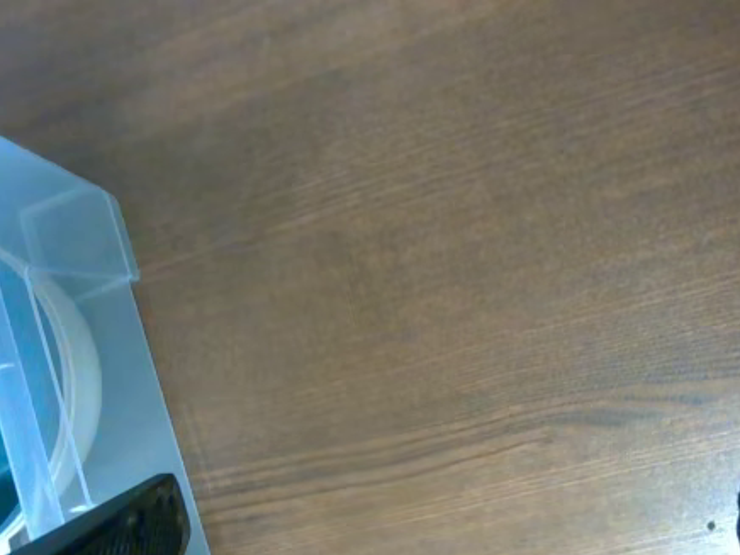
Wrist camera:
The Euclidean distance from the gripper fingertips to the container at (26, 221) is 31.6 centimeters.
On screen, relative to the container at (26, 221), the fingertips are lower.
